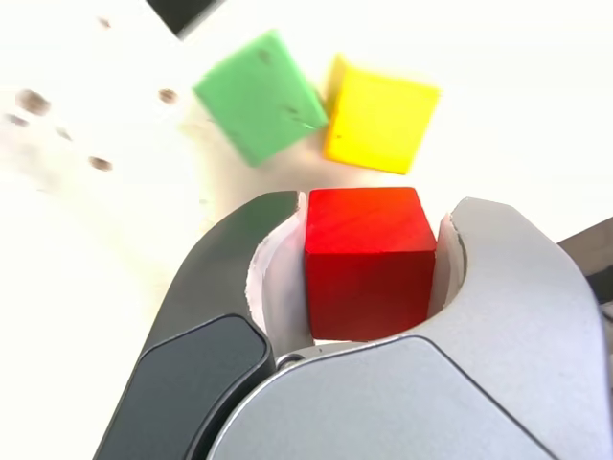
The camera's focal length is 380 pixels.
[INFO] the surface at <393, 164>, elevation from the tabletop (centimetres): 4
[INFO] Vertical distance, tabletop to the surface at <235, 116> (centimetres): 4
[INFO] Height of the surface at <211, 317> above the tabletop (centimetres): 14
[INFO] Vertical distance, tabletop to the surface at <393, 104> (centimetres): 4
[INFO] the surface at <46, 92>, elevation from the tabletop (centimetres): 0
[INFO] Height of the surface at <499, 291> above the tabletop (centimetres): 14
